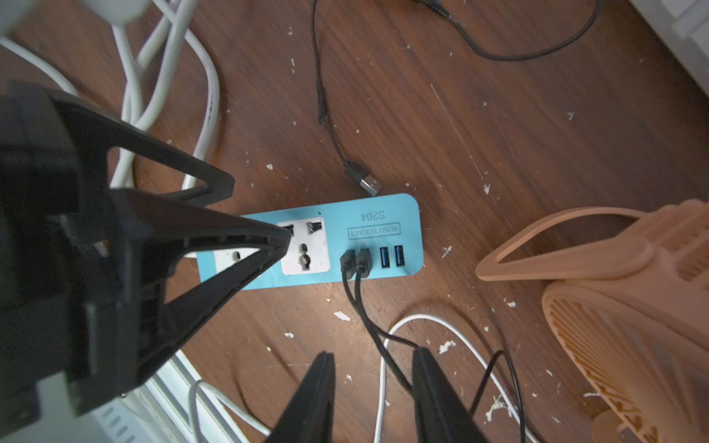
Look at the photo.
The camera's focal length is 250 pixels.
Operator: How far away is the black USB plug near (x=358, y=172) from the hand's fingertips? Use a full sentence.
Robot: Measured at the fingertips, my distance to the black USB plug near (x=358, y=172) is 12.0 centimetres.
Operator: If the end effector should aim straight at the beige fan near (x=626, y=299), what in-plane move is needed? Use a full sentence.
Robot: To center the beige fan near (x=626, y=299) on the tool axis, the gripper moves 9.0 centimetres right and 2.9 centimetres up.
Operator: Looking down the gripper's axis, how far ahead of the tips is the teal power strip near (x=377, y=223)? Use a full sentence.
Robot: The axial distance from the jaws to the teal power strip near (x=377, y=223) is 7.1 centimetres.
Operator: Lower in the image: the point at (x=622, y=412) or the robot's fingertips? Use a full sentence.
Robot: In the image, the point at (x=622, y=412) appears lower than the robot's fingertips.
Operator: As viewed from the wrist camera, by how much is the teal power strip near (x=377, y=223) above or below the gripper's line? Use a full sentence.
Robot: Viewed through the wrist-mounted camera, the teal power strip near (x=377, y=223) is displaced vertically from the gripper's boresight by 2.1 centimetres up.
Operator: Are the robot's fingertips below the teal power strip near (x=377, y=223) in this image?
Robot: Yes.
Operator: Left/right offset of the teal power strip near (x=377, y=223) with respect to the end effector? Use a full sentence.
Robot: To be in line with the teal power strip near (x=377, y=223), the fingertips should slide 1.0 centimetres right.
